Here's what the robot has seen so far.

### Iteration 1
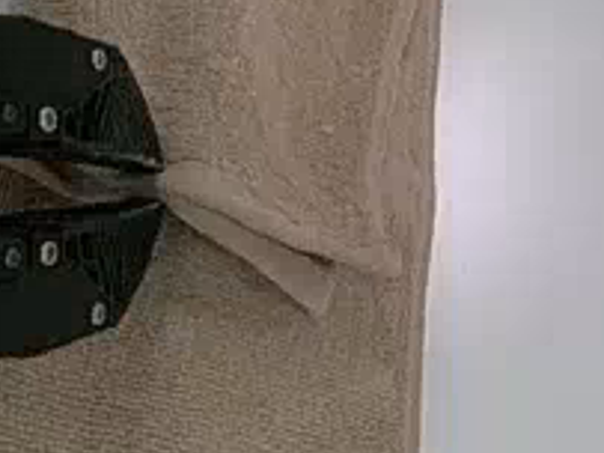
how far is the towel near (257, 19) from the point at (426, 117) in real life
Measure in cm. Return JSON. {"value_cm": 9.6}

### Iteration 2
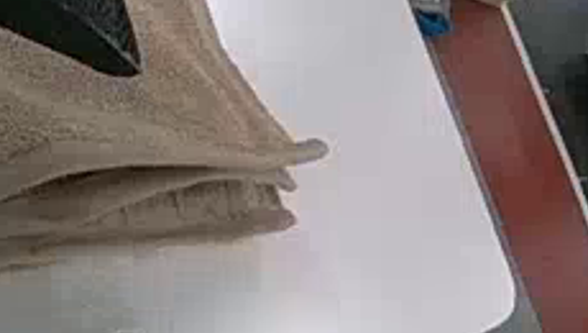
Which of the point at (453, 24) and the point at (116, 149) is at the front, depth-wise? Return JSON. {"value": "point at (116, 149)"}
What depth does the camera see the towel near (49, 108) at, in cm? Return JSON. {"value_cm": 24.3}
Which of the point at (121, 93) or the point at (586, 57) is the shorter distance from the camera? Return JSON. {"value": "point at (121, 93)"}

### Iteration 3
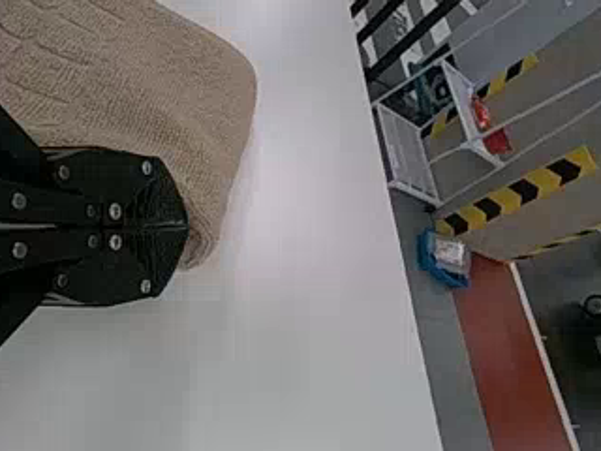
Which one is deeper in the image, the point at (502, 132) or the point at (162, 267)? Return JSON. {"value": "point at (502, 132)"}

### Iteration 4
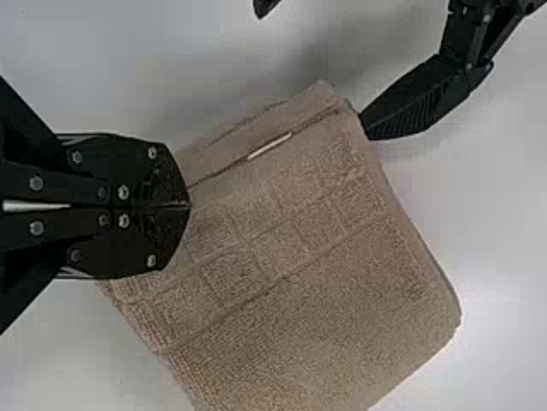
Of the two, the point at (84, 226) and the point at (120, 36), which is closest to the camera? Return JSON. {"value": "point at (84, 226)"}
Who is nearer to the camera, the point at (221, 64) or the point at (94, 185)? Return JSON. {"value": "point at (94, 185)"}
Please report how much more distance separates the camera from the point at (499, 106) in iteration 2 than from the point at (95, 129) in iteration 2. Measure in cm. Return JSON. {"value_cm": 226.6}
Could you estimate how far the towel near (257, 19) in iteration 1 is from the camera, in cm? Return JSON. {"value_cm": 25.7}
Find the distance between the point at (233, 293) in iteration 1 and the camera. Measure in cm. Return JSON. {"value_cm": 23.4}
